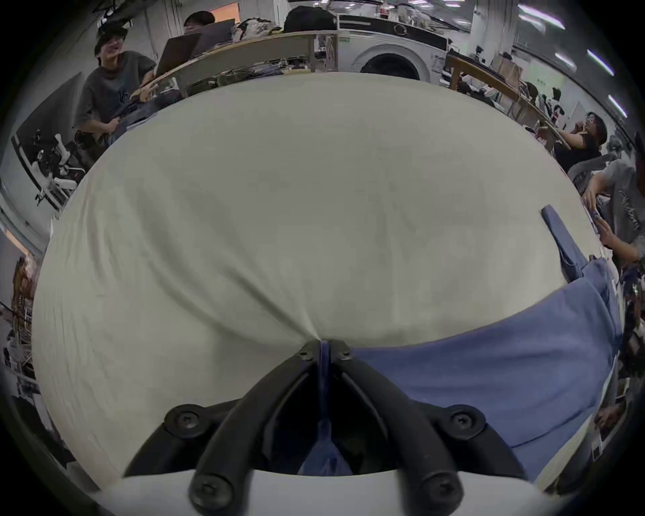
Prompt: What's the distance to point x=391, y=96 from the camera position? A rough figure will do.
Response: Point x=391, y=96 sits about 27 cm away.

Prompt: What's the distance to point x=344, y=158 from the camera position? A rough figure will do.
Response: Point x=344, y=158 sits about 18 cm away.

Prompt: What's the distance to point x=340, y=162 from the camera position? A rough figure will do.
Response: Point x=340, y=162 sits about 18 cm away.

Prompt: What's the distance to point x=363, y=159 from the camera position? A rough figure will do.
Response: Point x=363, y=159 sits about 18 cm away.

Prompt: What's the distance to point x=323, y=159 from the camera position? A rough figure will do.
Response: Point x=323, y=159 sits about 18 cm away.

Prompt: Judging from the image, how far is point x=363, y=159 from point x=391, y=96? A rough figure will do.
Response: Looks like 25 cm.

